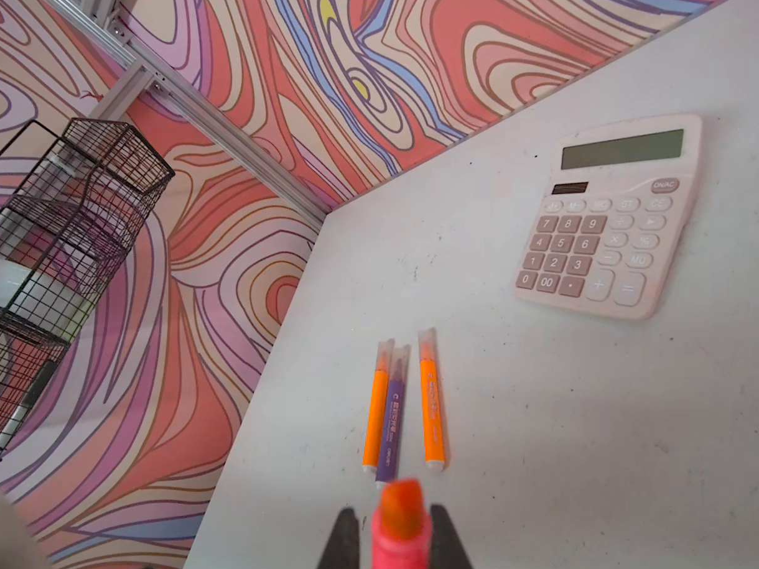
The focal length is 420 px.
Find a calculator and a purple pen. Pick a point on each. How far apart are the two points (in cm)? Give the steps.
Calculator: pixel (607, 223), depth ~ 32.5 cm
Purple pen: pixel (392, 430), depth ~ 39.7 cm
Gap in the image plane ~ 24.1 cm
Depth gap = 39.7 - 32.5 = 7.2 cm
Distance = sqrt(gap in the image plane**2 + depth gap**2) = sqrt(24.1**2 + 7.2**2) = 25.2 cm
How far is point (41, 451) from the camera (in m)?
0.536
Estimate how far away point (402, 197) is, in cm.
64.3
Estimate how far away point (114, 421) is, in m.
0.592
